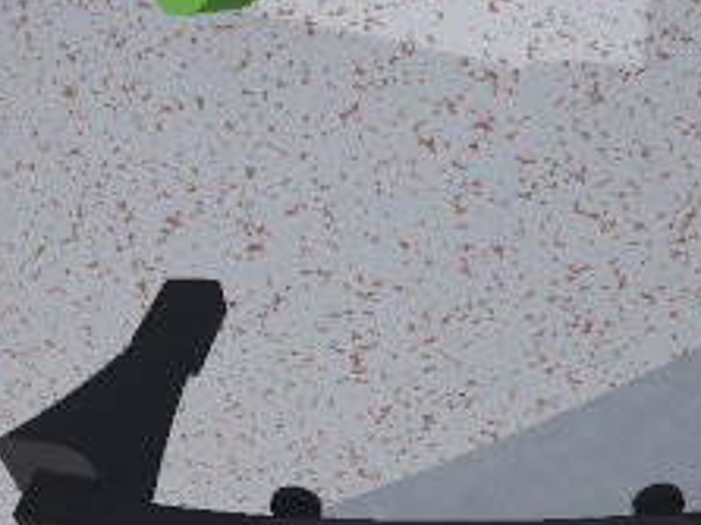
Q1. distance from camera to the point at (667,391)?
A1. about 122.0 centimetres

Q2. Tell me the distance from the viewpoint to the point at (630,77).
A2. about 27.2 centimetres

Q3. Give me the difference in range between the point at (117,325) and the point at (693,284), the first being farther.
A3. about 4.9 centimetres

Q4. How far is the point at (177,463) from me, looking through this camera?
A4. about 37.7 centimetres

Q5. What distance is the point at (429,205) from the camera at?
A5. about 30.5 centimetres

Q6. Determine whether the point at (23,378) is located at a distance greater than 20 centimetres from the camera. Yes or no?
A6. yes

